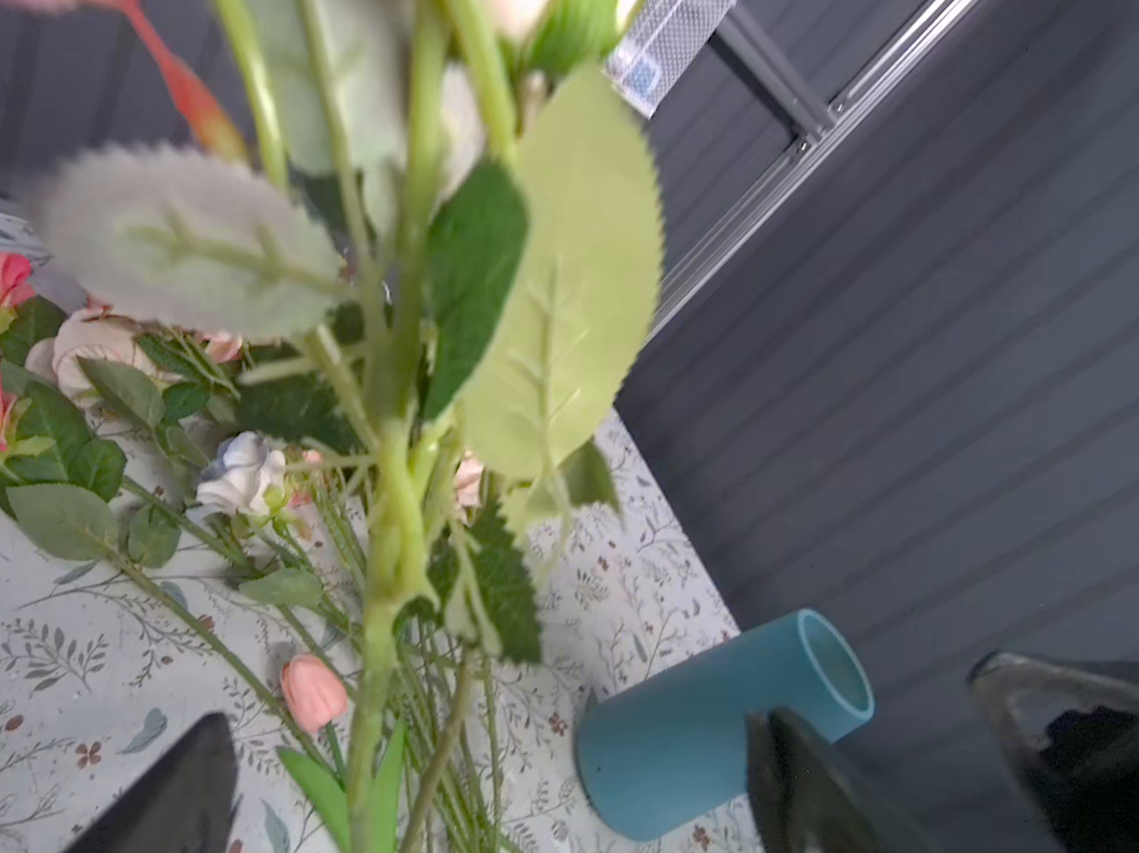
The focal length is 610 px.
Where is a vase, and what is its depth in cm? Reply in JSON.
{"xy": [661, 751], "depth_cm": 45.7}
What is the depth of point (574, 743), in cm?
51.9
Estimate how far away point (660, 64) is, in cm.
55.2
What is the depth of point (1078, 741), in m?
0.216
